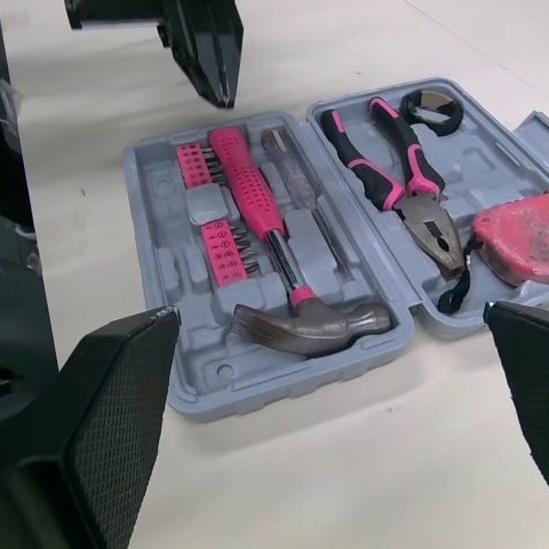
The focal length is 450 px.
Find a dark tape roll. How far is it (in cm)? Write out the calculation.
Location: (422, 100)
Edges: (402, 99), (460, 122)
Size in the image = sqrt((460 - 402)^2 + (122 - 99)^2) = 62 px
Real size: about 4.5 cm
Depth = focal length * real size / size in the image = 450 * 4.5 / 62 = 32.7 cm
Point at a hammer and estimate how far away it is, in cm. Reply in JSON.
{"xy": [318, 331], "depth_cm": 21.4}
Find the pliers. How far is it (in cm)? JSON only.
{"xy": [428, 222], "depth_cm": 25.8}
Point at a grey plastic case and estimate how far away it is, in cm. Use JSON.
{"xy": [491, 165], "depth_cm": 29.4}
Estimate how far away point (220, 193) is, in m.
0.276
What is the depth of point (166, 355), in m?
0.093
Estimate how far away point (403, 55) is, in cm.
41.9
